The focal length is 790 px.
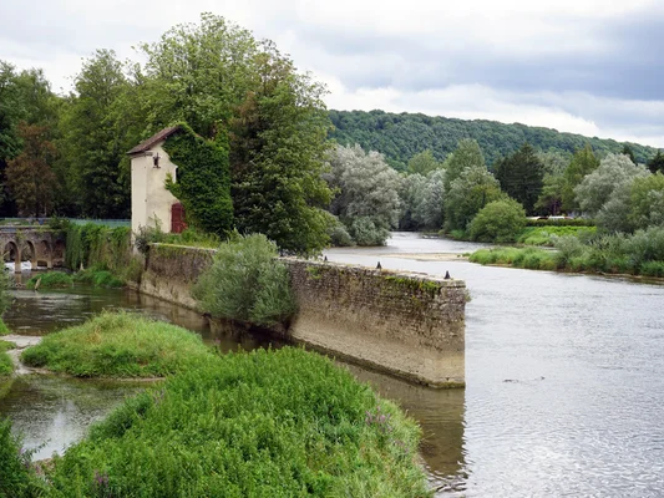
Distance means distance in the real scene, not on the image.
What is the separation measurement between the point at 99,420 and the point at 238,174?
77.7 feet

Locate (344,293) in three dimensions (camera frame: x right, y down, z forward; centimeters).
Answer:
(34, 122, 2174)

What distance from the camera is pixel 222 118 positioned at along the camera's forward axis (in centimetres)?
3802

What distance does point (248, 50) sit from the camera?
139 ft

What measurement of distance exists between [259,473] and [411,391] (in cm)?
987

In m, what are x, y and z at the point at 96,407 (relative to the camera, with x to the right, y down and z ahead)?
(-4.59, 3.10, 15.33)

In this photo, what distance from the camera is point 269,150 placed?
35.3 m

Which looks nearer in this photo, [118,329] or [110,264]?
[118,329]

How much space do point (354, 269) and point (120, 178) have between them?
1145 inches

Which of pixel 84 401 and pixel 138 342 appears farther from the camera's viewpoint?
pixel 138 342

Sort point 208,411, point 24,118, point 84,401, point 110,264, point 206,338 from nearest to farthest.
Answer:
1. point 208,411
2. point 84,401
3. point 206,338
4. point 110,264
5. point 24,118

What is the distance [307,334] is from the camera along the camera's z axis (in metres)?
23.6

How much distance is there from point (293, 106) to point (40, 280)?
15.9 meters

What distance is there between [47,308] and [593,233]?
40493mm

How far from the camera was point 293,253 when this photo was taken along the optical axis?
119 ft

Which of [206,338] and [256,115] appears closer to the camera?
[206,338]

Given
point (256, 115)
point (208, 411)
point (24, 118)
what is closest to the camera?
point (208, 411)

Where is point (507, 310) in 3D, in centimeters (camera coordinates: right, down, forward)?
(659, 231, 2973)

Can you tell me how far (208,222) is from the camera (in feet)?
120

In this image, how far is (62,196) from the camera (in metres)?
61.8

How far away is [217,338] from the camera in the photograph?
81.9 feet

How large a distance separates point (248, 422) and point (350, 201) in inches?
2454

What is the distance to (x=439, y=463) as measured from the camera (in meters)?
12.7
